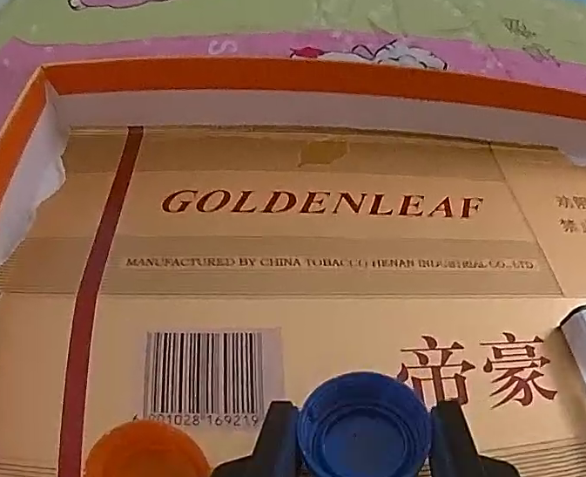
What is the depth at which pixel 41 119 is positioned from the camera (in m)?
0.184

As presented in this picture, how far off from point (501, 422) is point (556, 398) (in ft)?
0.068

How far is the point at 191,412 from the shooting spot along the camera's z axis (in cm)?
12.8

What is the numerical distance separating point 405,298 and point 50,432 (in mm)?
107

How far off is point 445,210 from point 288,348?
0.082m

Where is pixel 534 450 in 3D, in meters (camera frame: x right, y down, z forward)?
(0.065, 0.057, 0.126)

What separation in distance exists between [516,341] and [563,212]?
73 mm

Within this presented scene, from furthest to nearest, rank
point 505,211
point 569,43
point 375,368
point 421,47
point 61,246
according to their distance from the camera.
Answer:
point 569,43 → point 421,47 → point 505,211 → point 61,246 → point 375,368

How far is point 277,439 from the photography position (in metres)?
0.098

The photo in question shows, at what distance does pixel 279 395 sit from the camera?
13.2cm

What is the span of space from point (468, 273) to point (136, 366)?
105 millimetres

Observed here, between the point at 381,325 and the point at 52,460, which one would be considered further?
the point at 381,325

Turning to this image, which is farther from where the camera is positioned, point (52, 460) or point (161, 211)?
point (161, 211)

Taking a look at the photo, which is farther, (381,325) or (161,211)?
(161,211)

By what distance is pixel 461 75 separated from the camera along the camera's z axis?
196mm

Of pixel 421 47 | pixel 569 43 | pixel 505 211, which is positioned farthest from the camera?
pixel 569 43

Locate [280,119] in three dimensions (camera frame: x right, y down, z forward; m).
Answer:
(-0.005, -0.046, 0.206)

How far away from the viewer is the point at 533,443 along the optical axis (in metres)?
0.128

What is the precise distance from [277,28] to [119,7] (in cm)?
10.3

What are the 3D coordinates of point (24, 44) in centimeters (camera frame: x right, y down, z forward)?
(-15.5, -11.1, 26.3)

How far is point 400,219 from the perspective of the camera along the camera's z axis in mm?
180

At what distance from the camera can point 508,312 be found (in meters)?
0.154

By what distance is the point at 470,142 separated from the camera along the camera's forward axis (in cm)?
21.5
